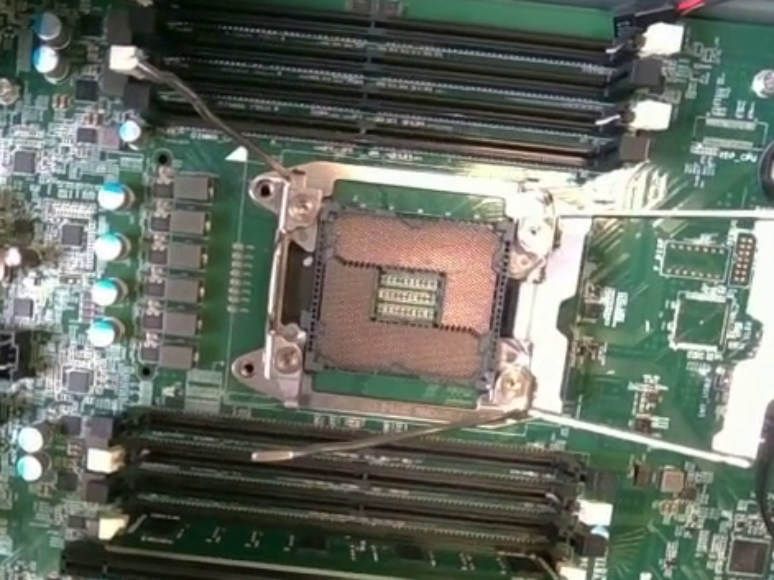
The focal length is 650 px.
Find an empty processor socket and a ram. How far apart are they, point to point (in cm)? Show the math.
Empty processor socket: pixel (410, 293), depth ≈ 20.2 cm
Ram: pixel (344, 551), depth ≈ 19.6 cm
Difference across the image ≈ 8.1 cm
Depth difference = 20.2 - 19.6 = 0.6 cm
Total distance = √(difference across the image² + depth difference²) = √(8.1² + 0.6²) = 8.1 cm
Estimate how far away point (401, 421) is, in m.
0.21
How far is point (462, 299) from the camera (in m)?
0.20
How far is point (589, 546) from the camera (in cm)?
19.3
